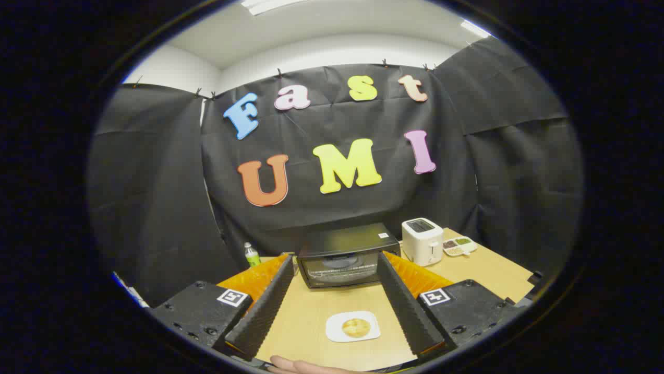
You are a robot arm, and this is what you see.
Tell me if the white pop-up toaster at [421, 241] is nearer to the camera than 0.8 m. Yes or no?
yes
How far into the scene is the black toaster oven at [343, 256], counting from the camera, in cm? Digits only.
47.8
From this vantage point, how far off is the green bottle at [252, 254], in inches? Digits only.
24.5
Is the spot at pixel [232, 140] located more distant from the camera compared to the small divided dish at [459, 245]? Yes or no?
yes
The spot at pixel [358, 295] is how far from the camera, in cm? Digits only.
45.7
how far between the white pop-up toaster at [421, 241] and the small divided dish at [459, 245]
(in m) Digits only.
0.264
